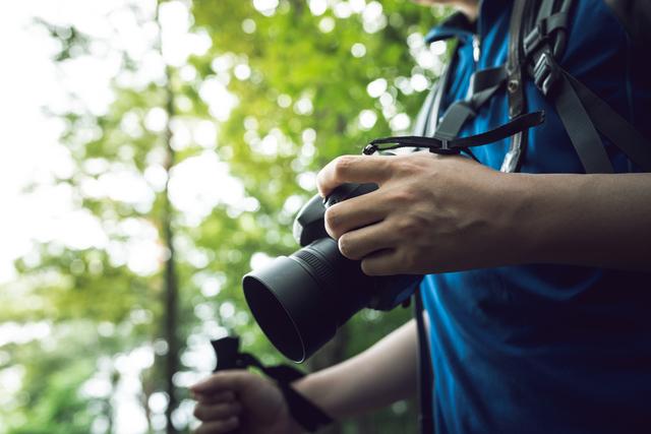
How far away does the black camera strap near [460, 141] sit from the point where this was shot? about 29.2 centimetres
